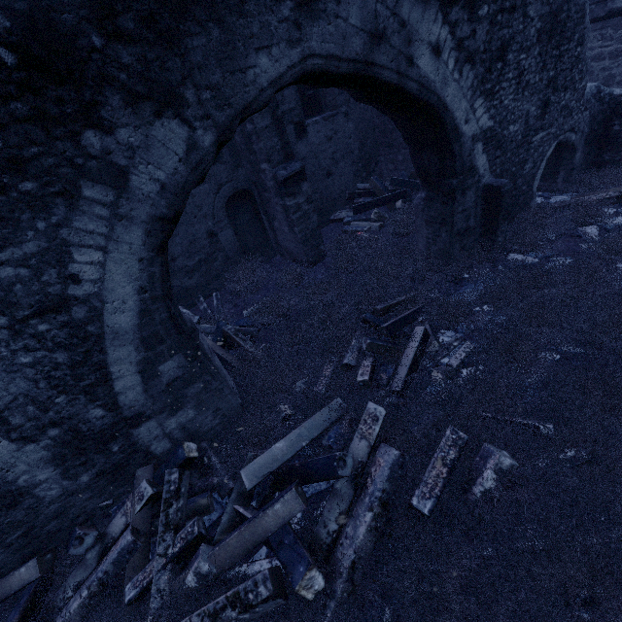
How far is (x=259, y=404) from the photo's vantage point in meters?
4.42

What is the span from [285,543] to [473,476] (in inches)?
73.5

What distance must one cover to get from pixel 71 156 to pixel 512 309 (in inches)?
206

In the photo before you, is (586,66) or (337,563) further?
(586,66)

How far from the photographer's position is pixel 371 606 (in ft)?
8.48

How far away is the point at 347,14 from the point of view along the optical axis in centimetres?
292

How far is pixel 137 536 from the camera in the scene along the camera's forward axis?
10.5ft

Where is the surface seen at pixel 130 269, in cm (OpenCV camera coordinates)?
(-163, -37, 282)

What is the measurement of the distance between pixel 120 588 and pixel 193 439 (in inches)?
58.7

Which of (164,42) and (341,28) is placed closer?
(164,42)

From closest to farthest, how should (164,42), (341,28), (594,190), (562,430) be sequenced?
(164,42) < (341,28) < (562,430) < (594,190)

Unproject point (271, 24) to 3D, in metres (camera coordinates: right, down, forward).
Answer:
(-0.33, -2.42, 2.63)

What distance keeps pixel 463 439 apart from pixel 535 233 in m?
4.37

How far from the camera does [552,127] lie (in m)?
5.59

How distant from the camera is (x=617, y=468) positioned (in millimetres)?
2701

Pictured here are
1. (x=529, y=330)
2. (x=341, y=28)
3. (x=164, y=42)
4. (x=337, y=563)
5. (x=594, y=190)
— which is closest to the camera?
(x=164, y=42)

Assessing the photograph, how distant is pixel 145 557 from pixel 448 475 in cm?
319

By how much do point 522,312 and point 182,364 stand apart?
4.59 m

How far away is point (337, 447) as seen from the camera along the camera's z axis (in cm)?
350

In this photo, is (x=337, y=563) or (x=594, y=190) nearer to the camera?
(x=337, y=563)

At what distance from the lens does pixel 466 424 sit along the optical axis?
3.40 meters

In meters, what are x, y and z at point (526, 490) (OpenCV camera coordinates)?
(1.84, 1.53, 2.66)

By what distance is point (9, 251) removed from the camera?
2326 millimetres
